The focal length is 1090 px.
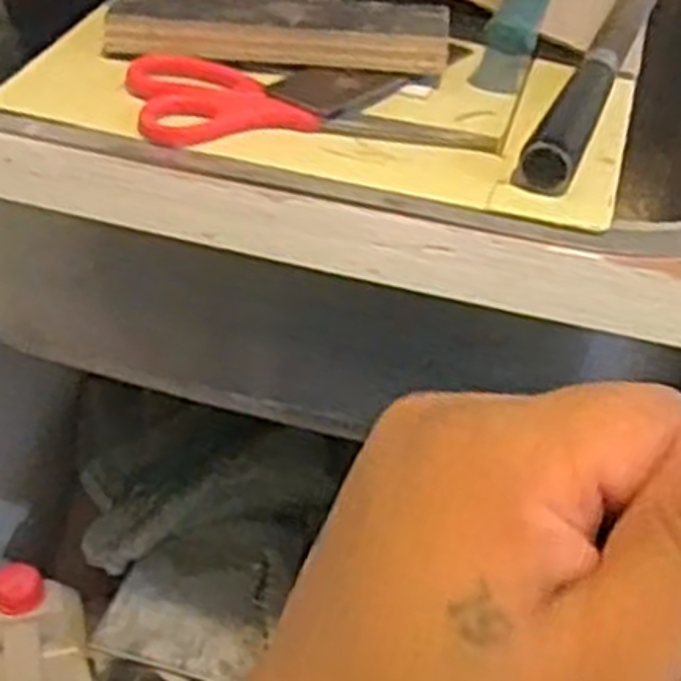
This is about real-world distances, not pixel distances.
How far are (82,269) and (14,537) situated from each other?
0.591m

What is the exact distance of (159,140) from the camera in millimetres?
510

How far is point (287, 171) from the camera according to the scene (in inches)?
19.36

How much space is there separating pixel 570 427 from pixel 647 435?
1.5 centimetres

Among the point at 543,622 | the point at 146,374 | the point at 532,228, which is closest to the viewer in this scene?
the point at 543,622

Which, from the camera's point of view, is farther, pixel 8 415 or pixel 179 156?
pixel 8 415

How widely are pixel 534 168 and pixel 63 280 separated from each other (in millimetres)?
266

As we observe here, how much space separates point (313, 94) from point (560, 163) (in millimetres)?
131

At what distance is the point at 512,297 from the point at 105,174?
0.648 ft

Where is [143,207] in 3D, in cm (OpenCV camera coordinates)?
(-9.3, -6.3, 51.5)

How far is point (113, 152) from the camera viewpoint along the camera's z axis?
0.507 metres

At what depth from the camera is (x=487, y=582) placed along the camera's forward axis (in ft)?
0.617

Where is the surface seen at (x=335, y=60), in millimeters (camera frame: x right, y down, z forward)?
(-3, -144, 558)

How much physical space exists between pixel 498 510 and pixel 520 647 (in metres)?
0.023

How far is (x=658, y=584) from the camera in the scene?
7.45 inches

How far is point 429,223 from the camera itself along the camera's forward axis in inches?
19.17

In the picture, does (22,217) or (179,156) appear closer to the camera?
(179,156)

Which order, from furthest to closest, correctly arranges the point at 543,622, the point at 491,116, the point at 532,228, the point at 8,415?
1. the point at 8,415
2. the point at 491,116
3. the point at 532,228
4. the point at 543,622

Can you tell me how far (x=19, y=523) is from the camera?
1.096 metres

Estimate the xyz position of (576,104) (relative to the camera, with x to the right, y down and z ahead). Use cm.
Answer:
(11.2, -11.3, 52.3)

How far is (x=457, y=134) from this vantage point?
53.8 centimetres

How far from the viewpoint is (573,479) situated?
199mm

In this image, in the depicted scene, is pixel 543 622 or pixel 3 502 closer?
pixel 543 622
